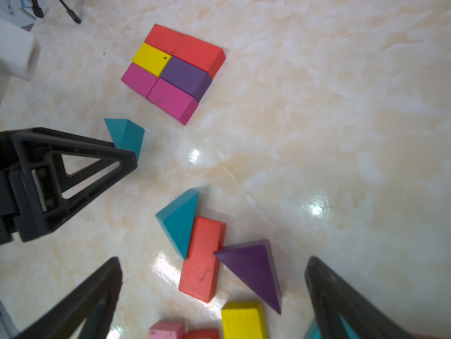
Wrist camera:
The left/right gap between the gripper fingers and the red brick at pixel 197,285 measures 14 mm left.
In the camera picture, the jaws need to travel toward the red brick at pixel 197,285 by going down.
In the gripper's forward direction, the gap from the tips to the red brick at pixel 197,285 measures 37 mm.
